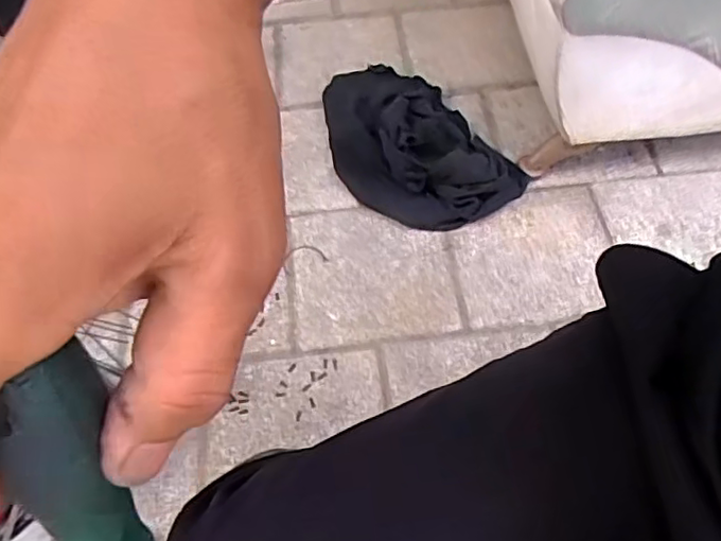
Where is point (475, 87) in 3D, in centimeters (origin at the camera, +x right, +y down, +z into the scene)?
(21.8, -34.6, 123.3)

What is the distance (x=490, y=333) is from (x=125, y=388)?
0.823 m

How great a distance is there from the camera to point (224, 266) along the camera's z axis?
0.161 metres

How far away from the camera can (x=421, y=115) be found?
3.586 feet

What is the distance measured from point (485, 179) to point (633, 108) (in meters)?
0.239

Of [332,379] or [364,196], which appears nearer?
[332,379]

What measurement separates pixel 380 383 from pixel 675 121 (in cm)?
59.8

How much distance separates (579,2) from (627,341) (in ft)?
1.747

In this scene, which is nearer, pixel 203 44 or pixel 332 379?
pixel 203 44

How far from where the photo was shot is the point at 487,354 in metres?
0.941

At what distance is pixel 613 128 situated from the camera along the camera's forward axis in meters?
0.999

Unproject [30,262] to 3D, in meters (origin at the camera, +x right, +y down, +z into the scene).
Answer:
(-0.069, -0.002, 0.136)

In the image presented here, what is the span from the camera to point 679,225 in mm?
1046

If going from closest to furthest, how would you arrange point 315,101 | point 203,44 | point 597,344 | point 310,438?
point 203,44, point 597,344, point 310,438, point 315,101

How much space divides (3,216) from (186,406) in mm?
62

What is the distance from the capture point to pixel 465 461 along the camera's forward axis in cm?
39.8

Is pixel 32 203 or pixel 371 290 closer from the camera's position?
pixel 32 203

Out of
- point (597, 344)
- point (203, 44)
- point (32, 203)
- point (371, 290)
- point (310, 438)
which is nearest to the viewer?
point (32, 203)

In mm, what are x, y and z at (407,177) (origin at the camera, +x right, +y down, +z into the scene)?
(76, -150, 1057)

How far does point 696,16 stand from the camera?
2.740ft

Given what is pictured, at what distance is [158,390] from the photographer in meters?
0.162

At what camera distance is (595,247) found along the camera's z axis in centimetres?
103.2

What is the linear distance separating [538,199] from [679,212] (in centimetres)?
23.0
